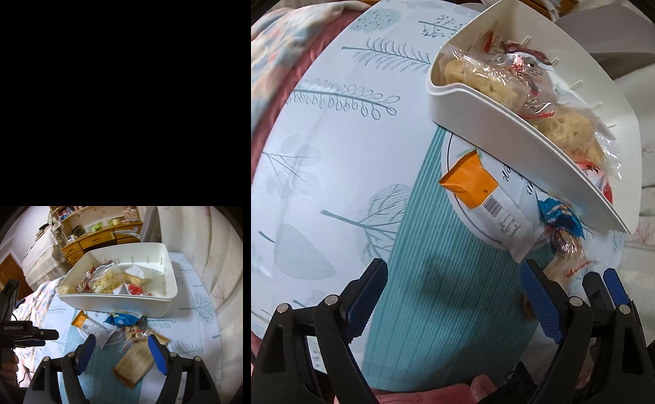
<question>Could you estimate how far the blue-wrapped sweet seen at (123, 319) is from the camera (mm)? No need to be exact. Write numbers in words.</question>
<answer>one hundred eighty-seven millimetres</answer>
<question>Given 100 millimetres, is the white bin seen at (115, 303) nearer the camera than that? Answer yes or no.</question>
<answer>no</answer>
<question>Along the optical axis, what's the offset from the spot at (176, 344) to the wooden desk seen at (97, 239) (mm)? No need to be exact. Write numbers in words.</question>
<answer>seven hundred eight millimetres</answer>
